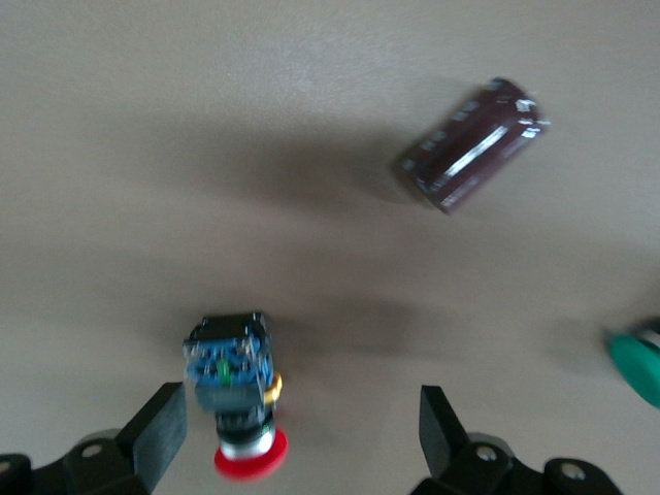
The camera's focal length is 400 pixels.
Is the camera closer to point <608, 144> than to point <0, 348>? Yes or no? Yes.
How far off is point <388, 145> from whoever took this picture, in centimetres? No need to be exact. Roughly 18 centimetres.
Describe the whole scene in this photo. A few small parts lie on a plain, pale surface, seen from above with two black gripper fingers at the bottom edge. There is a push button with a red cap and a blue and black body, a shiny dark brown cylinder with pale markings, and a green-capped part partly cut off at the right edge. Soft shadows fall across the surface.
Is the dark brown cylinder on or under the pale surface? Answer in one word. On
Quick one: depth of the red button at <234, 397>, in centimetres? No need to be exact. Roughly 19 centimetres.
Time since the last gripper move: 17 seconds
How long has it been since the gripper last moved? It has been 17 seconds since the gripper last moved.
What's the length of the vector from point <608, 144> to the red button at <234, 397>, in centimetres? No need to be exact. Roughly 21 centimetres.
